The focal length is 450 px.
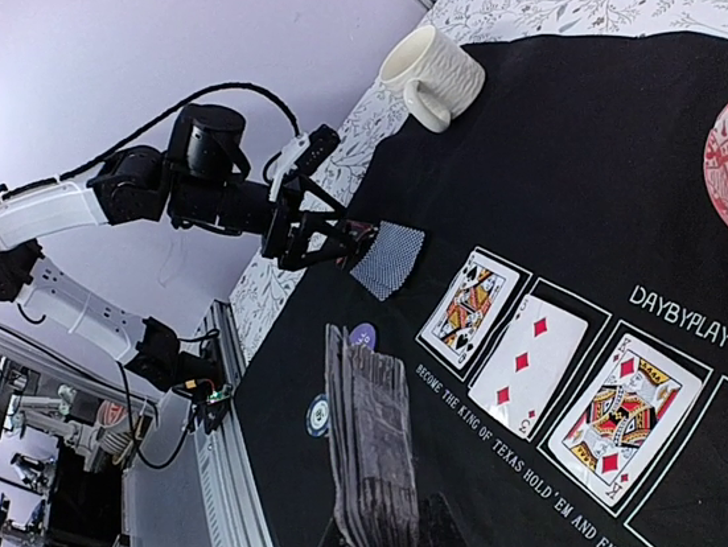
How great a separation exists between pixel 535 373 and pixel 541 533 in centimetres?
10.2

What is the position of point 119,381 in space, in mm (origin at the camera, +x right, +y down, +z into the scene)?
(-540, 233, 876)

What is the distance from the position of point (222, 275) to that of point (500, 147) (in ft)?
2.03

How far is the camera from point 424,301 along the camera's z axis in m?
0.40

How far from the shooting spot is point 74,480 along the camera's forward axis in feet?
9.84

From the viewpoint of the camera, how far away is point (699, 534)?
0.497 feet

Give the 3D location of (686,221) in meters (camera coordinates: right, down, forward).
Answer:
(0.199, -0.034, 0.229)

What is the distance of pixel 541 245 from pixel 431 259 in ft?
0.38

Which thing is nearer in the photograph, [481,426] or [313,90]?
[481,426]

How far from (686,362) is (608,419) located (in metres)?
0.06

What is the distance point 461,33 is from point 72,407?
1.50 meters

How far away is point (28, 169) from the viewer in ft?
2.10

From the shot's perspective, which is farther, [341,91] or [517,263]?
[341,91]

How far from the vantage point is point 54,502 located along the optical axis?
2.73 metres

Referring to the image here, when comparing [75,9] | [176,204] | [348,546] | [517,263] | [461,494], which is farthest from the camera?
[75,9]

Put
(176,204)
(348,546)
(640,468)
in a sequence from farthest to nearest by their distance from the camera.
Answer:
(176,204) > (640,468) > (348,546)

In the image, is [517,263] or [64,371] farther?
[64,371]

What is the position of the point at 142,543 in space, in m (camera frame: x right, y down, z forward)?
(-0.439, 0.518, 0.695)

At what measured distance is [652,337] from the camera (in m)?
0.22

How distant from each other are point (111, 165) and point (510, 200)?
0.41 meters

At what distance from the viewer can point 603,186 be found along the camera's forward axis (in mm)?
291

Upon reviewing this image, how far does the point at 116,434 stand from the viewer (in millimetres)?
902

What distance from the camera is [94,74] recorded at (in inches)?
24.63
